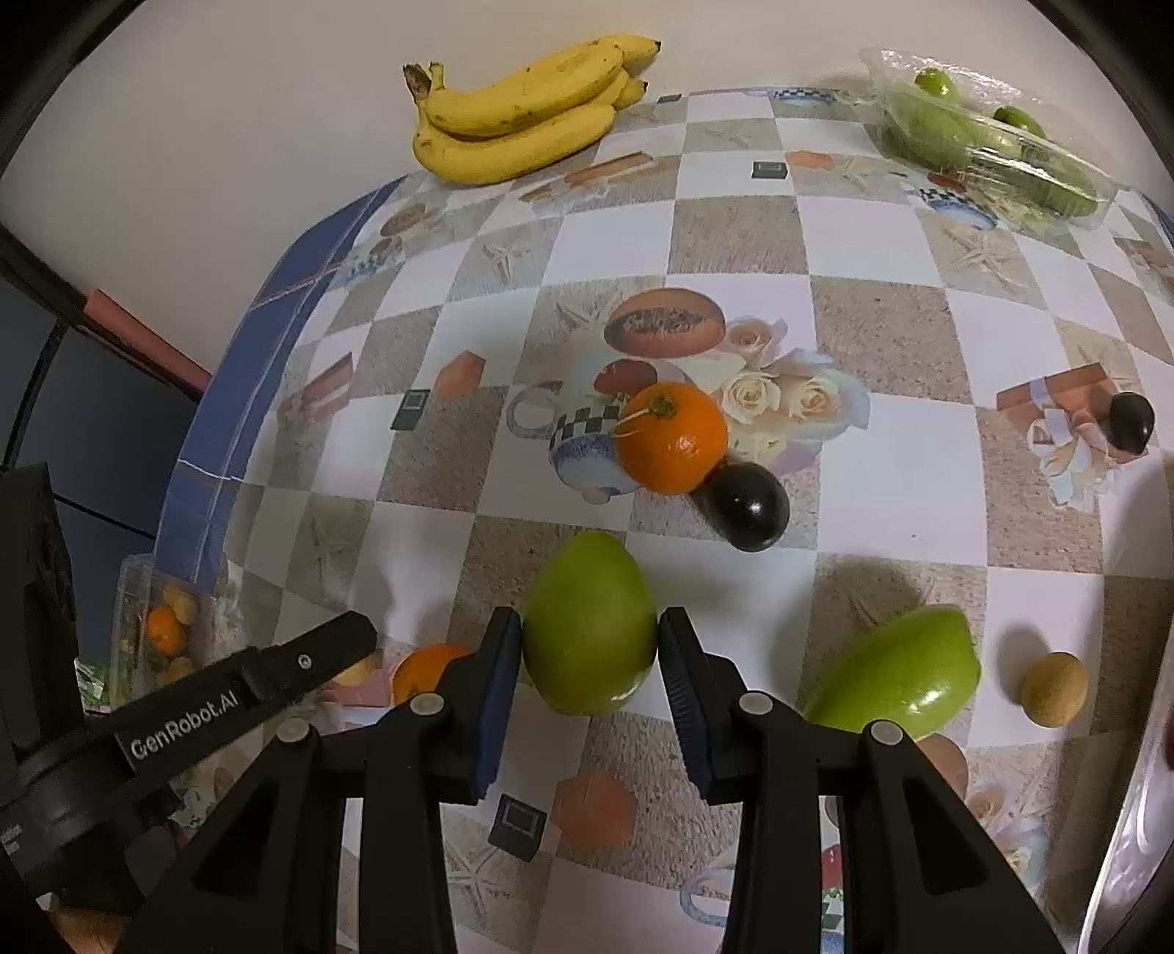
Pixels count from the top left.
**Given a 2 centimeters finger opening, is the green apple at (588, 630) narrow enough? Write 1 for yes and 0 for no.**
0

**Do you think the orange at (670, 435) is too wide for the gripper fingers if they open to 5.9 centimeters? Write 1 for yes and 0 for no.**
0

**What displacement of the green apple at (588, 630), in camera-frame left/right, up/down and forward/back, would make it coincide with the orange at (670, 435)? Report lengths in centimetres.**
2.5 centimeters right / 5.1 centimeters up / 2.4 centimeters forward

